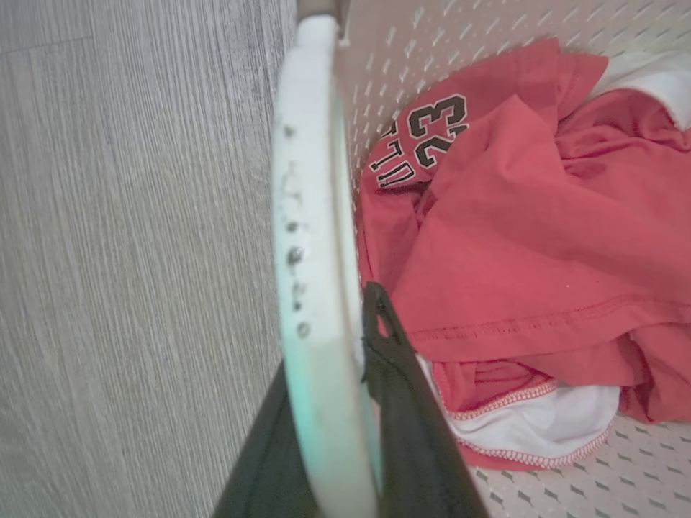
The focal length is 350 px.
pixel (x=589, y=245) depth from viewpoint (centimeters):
13.2
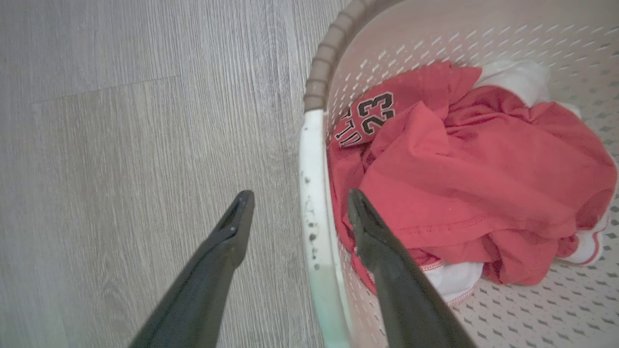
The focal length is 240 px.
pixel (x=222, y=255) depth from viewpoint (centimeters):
7.1
